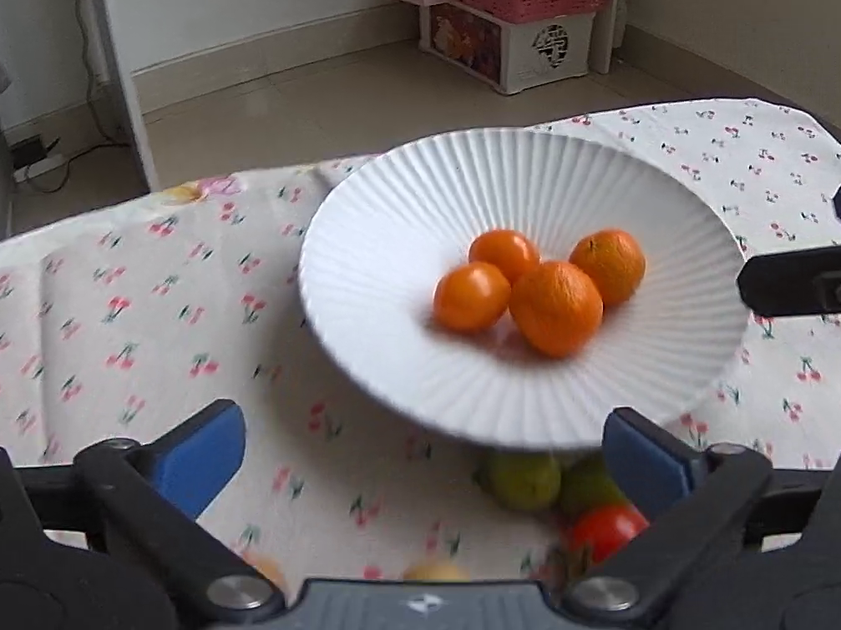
Q: The white ribbed plate located at x=403, y=219 from the smooth orange fruit located at x=557, y=302, distance? Roughly is fine. Write numbers in words.
A: one hundred millimetres
Q: How wide must the gripper open to fit around the smooth orange fruit located at x=557, y=302? Roughly is fine. Write numbers in words.
A: thirty-eight millimetres
Q: Determine whether the white ribbed plate or the orange tomato located at x=468, y=294 is closer to the camera.
A: the orange tomato
Q: Please work out how wide the orange tomato located at x=468, y=294 is. Roughly is fine. Write numbers in words.
A: thirty-three millimetres
Q: Can you tell how far the smooth orange fruit located at x=557, y=302 is from the camera? Roughly is fine. Write numbers in words.
A: two hundred fifty-nine millimetres
